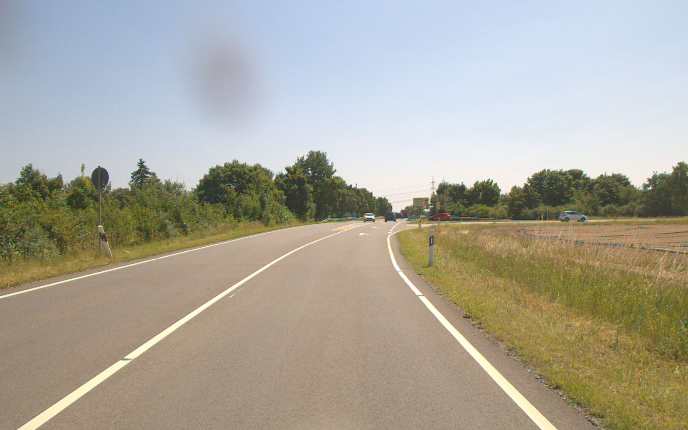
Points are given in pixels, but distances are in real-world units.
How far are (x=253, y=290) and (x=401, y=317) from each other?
13.1ft

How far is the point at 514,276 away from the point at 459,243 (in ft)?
30.9

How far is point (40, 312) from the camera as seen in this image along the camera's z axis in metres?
9.99

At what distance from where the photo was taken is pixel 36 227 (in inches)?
852

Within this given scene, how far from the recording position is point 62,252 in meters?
22.5

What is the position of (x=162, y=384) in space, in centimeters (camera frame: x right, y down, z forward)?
(-161, 143, 597)

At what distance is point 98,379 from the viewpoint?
6042mm

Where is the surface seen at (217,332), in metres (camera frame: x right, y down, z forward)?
(-1.61, 1.42, 8.54)

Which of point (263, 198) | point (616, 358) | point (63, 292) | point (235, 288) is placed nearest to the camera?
point (616, 358)

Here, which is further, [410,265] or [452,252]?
[452,252]

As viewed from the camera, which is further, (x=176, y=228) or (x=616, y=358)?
(x=176, y=228)

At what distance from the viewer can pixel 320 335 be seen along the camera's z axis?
838 centimetres

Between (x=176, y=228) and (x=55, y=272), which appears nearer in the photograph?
(x=55, y=272)

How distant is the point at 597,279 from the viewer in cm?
1142

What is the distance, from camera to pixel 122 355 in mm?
7096

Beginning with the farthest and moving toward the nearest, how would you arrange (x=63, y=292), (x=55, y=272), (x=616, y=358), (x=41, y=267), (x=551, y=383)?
(x=41, y=267) > (x=55, y=272) > (x=63, y=292) > (x=616, y=358) > (x=551, y=383)

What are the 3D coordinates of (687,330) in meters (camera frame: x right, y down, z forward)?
(4.10, 1.32, 8.01)

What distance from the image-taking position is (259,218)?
72016 millimetres

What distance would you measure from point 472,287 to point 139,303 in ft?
22.5

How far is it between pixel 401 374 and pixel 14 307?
6.82 metres

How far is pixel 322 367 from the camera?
267 inches

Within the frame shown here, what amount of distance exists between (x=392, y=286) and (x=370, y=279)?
145 centimetres

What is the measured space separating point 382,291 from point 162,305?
435 centimetres
